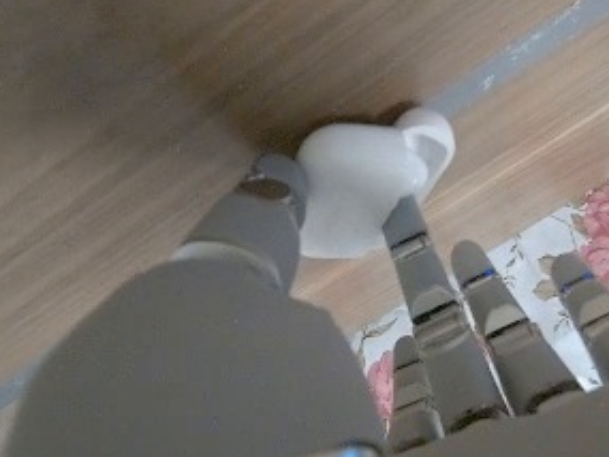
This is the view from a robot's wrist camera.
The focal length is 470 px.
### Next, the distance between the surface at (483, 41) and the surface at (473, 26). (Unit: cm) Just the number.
1.0

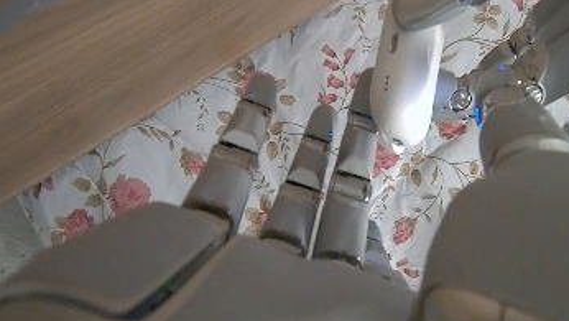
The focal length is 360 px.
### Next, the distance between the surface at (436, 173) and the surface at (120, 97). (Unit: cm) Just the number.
43.5

